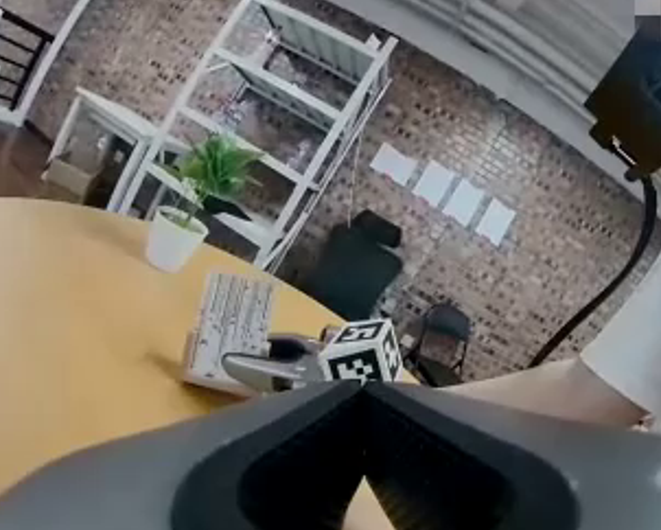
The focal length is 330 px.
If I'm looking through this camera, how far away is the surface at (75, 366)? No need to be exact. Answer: 32 centimetres
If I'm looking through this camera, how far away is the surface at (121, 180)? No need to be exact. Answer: 201 centimetres
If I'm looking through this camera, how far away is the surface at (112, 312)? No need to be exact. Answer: 43 centimetres
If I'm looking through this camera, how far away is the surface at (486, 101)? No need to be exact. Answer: 223 centimetres
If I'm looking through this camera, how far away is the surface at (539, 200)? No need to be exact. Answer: 232 centimetres
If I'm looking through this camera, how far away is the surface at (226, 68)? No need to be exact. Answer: 241 centimetres
